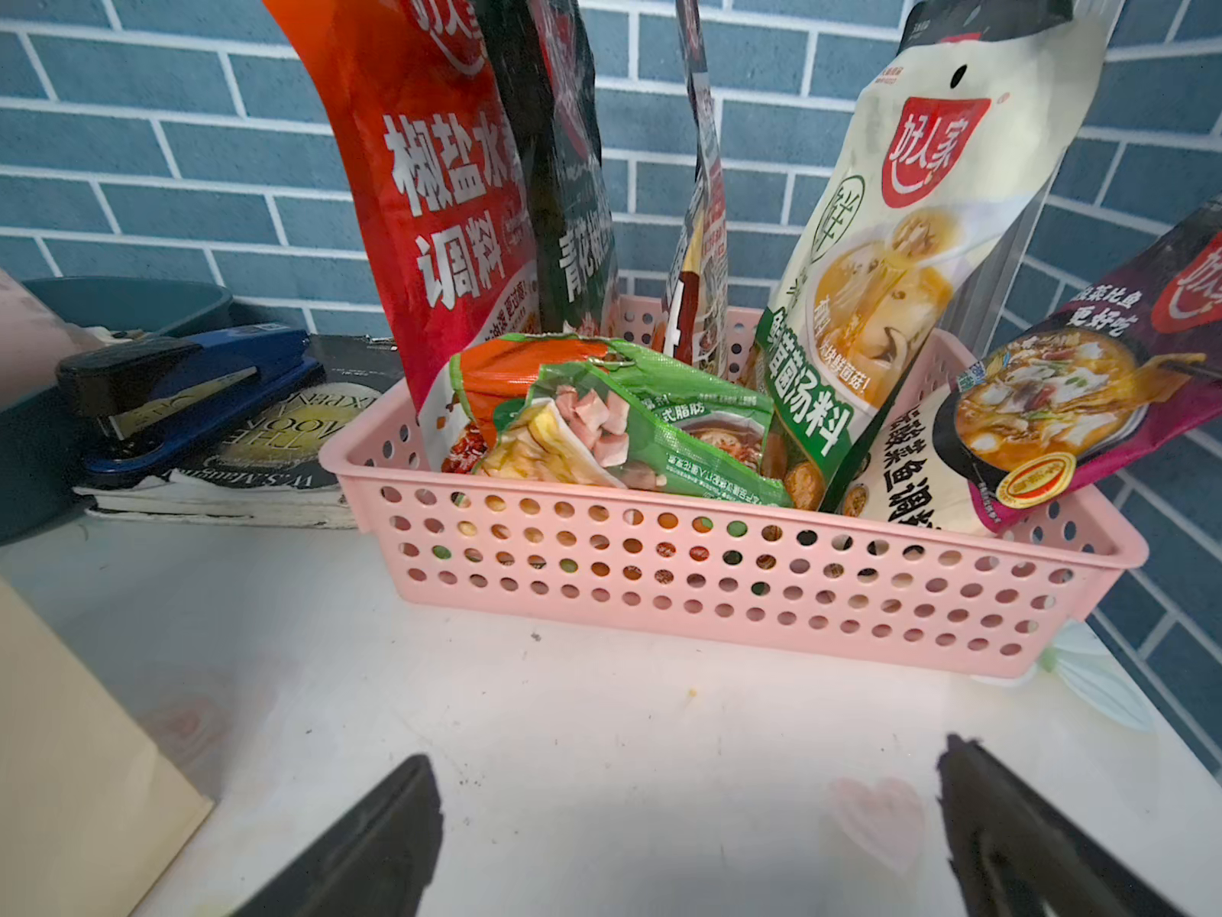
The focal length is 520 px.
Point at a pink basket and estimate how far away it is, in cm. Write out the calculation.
Pixel: (827, 584)
Opposite edges: (341, 483), (1101, 597)
Apparent size = √((1101 − 341)² + (597 − 483)²) = 769 px
Actual size ≈ 31.9 cm
Depth = focal length × actual size ÷ apparent size = 520 × 31.9 ÷ 769 = 21.6 cm
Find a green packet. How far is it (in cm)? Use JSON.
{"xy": [583, 434], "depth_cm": 19.2}
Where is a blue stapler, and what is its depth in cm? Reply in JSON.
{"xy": [160, 393], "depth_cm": 29.8}
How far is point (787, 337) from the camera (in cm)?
30.6
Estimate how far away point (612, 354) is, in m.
0.196
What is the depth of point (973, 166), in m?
0.201
